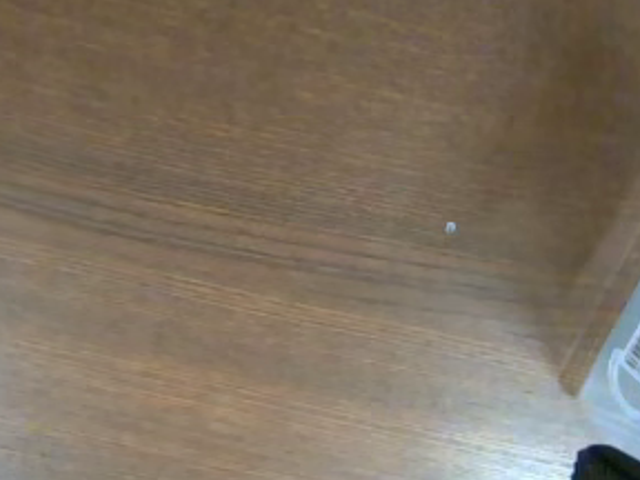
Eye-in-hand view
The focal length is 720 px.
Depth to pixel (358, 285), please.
34.2 cm
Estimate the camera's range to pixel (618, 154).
33.8 cm
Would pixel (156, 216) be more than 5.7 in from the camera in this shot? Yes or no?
yes
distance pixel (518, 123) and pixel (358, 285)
10.1 cm
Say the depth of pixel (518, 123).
33.0 cm
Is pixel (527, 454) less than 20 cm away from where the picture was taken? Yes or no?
no
